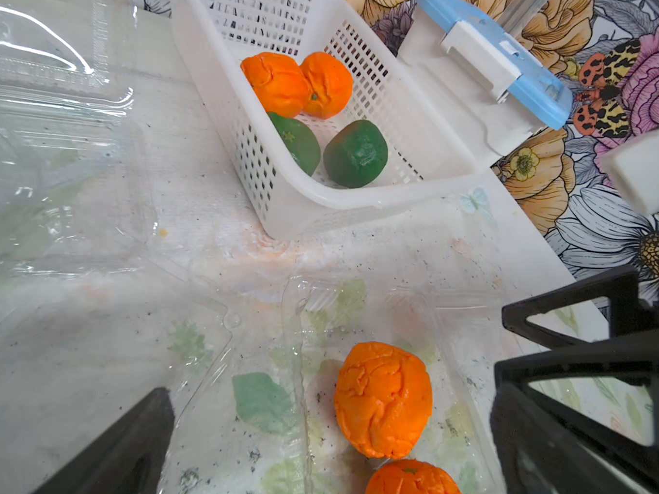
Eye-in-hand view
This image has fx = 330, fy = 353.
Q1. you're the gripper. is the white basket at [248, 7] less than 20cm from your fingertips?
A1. No.

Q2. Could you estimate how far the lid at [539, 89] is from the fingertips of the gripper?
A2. Around 40.5cm.

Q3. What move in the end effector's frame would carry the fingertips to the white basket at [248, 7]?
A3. Left by 10.6cm, up by 12.8cm and forward by 39.5cm.

